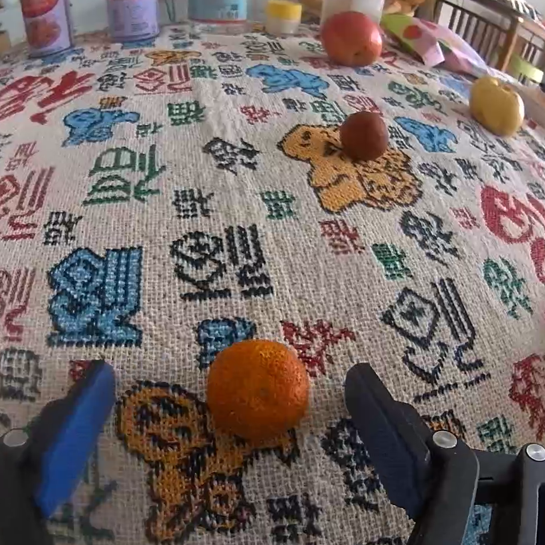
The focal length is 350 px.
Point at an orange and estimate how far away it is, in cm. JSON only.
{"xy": [256, 379], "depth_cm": 9.9}
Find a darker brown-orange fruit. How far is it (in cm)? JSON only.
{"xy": [364, 134], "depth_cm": 19.2}
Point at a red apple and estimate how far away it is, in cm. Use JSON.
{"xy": [351, 39], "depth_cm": 28.9}
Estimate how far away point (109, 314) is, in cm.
13.7
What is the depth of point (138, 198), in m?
0.18
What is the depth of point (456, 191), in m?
0.20
